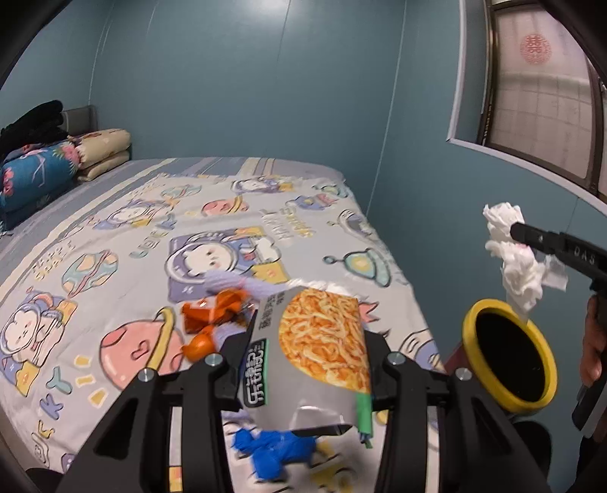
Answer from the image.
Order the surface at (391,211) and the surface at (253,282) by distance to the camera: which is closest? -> The surface at (253,282)
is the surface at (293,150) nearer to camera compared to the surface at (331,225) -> No
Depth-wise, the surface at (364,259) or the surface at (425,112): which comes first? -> The surface at (364,259)
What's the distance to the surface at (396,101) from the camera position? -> 50.3 in
